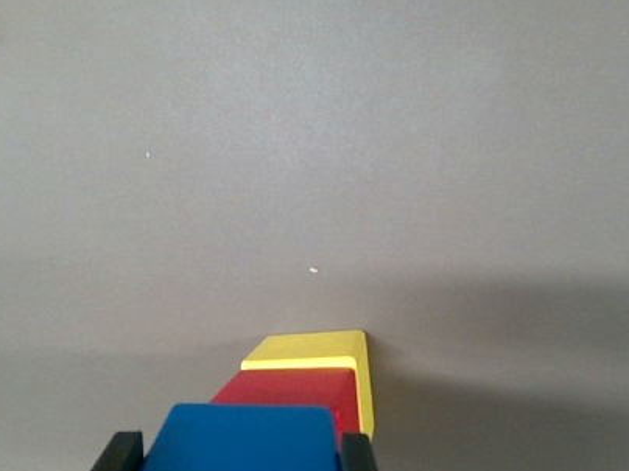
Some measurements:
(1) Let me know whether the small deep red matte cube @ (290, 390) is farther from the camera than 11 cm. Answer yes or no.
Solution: Yes
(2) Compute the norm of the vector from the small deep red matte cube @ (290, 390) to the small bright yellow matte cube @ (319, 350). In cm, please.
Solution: 4.7 cm
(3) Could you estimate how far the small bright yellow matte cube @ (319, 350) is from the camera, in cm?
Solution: 26.1 cm
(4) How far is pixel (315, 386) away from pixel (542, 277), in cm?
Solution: 12.1 cm
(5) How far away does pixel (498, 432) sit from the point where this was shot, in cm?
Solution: 28.4 cm
